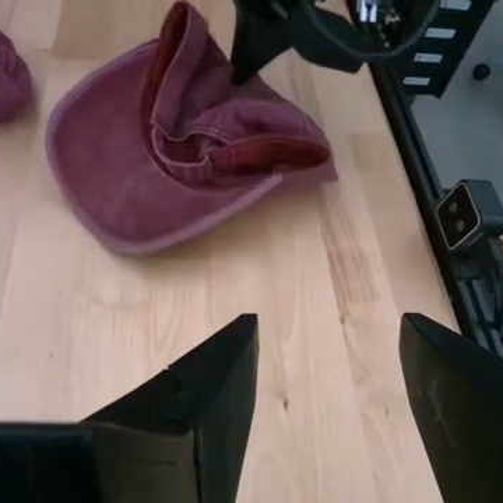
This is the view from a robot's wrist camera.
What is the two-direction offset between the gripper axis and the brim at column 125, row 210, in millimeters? 124 mm left; 28 mm down
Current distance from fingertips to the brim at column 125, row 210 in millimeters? About 266 mm
